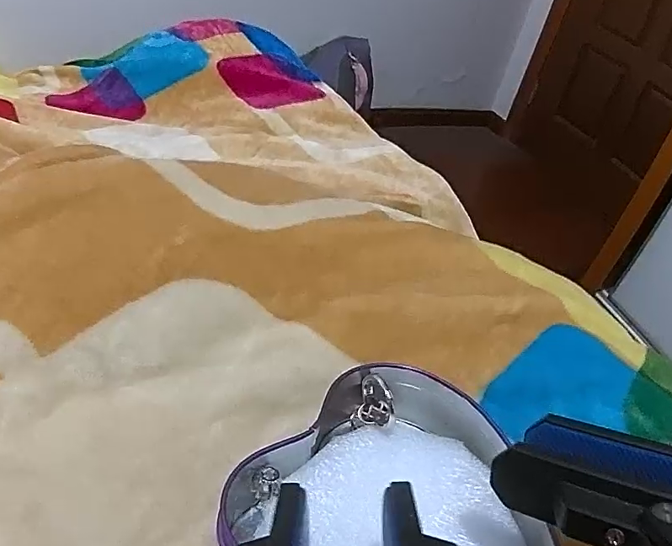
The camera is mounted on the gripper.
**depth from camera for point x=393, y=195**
About 49.4 cm.

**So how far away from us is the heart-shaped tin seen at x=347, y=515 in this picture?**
About 14.2 cm.

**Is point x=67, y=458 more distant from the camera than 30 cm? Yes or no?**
No.

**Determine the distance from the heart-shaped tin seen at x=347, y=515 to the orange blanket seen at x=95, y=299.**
About 14.0 cm.

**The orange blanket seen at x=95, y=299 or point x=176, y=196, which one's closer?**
The orange blanket seen at x=95, y=299.

